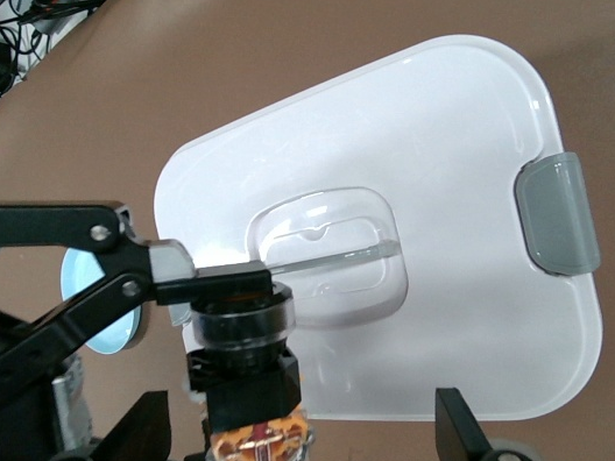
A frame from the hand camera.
Operator: does the switch at (261, 451) exceed 3 inches in distance from the camera
Write 1 for yes and 0 for no.
Robot: 1
Operator: Give me the range from the camera to the point at (467, 295). Say it as you would aloud.
Robot: Ten inches.
Operator: Using depth, how far is the switch at (261, 451) from the point at (467, 295)? Say it as you would aloud.
Robot: Seven inches.
Operator: Depth to the point at (117, 170), please. Say it as you would aloud.
Robot: Twenty-six inches.
